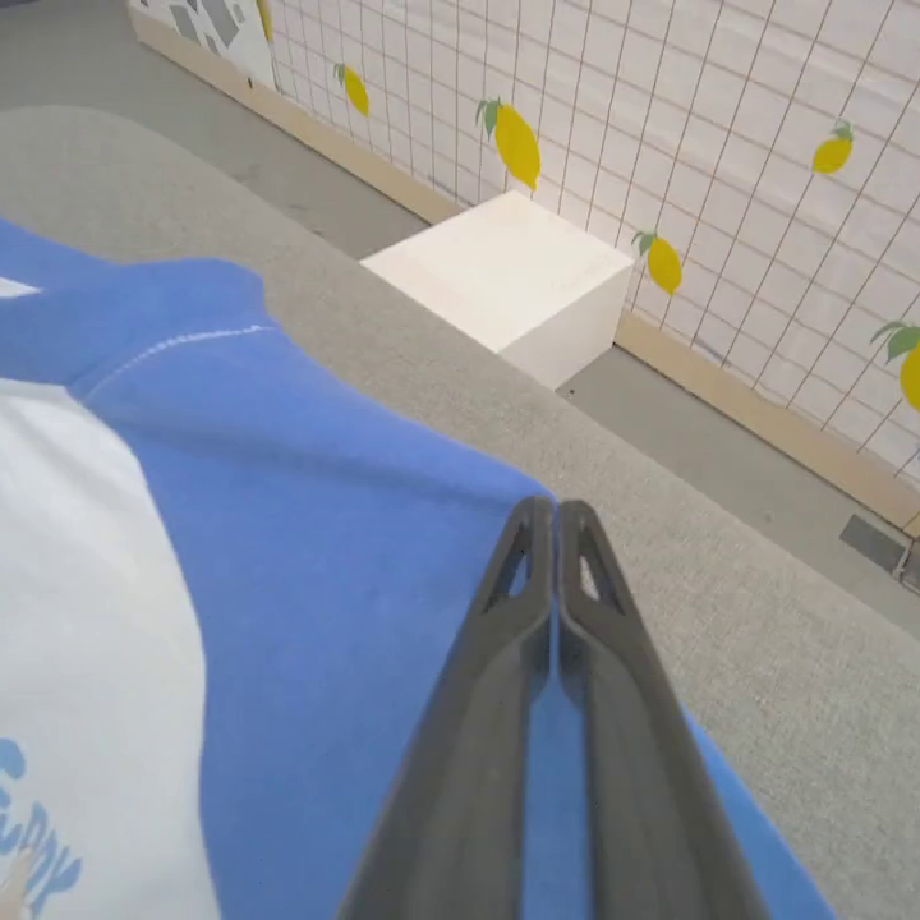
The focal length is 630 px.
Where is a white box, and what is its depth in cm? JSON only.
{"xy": [510, 283], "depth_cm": 74.8}
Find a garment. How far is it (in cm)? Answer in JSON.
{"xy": [313, 536], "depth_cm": 18.4}
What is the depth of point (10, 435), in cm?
21.2
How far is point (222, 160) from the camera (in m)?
1.094
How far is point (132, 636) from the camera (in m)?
0.185
